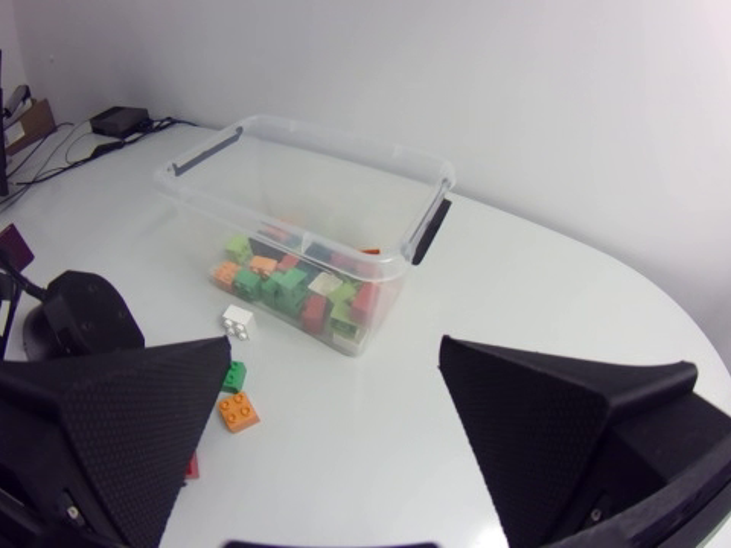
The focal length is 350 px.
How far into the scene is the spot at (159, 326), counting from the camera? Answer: 38.2 cm
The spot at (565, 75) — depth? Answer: 41.1 cm
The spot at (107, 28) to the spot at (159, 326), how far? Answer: 113.6 cm
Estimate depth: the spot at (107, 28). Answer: 70.1 cm
